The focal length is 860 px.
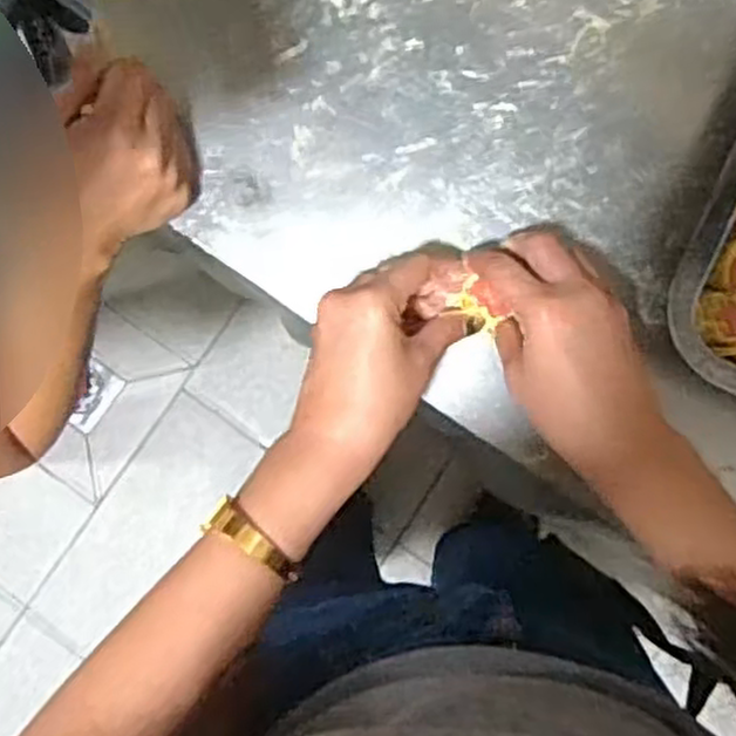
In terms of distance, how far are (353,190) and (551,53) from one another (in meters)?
0.148

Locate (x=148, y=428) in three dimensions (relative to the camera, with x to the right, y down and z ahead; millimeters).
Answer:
(-340, 82, 1346)

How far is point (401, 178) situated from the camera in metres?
0.507

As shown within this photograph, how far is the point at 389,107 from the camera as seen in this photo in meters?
0.506

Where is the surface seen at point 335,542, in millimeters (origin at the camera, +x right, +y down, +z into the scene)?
(-38, 190, 1023)

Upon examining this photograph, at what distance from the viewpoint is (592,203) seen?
0.506 m

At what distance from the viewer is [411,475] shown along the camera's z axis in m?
1.352

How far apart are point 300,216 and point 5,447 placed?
25.6cm

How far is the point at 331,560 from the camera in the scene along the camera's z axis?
1.013m

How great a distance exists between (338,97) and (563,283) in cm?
18.9

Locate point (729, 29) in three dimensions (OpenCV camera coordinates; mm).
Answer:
(222, -211, 508)

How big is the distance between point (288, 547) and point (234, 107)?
0.263m

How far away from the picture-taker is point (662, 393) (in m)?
0.511

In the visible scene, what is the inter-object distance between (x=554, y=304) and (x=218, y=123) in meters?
0.233

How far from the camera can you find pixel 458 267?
0.469 meters

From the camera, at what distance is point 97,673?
368 millimetres

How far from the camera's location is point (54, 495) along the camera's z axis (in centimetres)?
130.5
